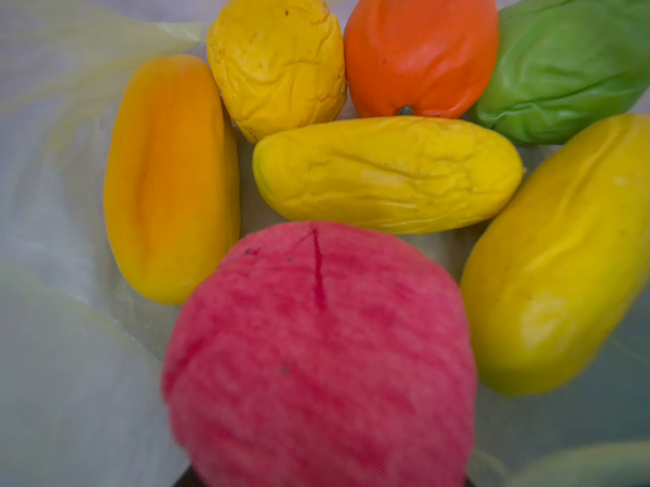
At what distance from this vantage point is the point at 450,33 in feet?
0.372

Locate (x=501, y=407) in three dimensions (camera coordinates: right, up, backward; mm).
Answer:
(77, -68, -123)

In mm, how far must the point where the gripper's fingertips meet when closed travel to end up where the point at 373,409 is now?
47

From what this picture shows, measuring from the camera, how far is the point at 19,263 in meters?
0.139

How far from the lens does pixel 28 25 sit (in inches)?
7.93

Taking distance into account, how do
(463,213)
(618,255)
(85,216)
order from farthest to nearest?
(85,216), (463,213), (618,255)

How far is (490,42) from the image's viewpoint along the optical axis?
0.390 feet

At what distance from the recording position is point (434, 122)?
0.117m

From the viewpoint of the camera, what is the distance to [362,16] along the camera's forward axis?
12.6cm

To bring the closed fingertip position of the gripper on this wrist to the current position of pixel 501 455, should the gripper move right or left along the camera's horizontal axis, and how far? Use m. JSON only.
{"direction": "right", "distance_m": 0.076}

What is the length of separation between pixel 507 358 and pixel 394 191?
69 millimetres

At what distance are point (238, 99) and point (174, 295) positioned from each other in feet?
0.282

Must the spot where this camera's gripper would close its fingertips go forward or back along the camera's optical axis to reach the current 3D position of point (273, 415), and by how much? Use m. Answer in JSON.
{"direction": "back", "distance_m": 0.042}

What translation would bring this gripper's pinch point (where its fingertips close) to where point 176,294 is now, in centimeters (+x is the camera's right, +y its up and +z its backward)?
(-5.6, 2.9, -1.2)

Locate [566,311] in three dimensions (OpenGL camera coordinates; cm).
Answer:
(7.9, -2.1, -9.1)

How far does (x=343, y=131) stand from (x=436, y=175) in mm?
43

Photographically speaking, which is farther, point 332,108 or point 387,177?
point 332,108

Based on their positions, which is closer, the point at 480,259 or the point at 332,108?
the point at 480,259

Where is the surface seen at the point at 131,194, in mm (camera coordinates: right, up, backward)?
(-78, 19, -108)

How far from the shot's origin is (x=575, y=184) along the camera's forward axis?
104mm

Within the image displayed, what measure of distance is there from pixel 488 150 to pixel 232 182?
115mm

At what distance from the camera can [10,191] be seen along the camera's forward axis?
15.3 centimetres

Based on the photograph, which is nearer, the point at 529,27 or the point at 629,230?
the point at 629,230

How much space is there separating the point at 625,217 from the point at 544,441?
0.091 m

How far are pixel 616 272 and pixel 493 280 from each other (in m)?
0.037

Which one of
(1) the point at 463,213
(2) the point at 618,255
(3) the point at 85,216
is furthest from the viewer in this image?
(3) the point at 85,216

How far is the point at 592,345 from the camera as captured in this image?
0.096 meters
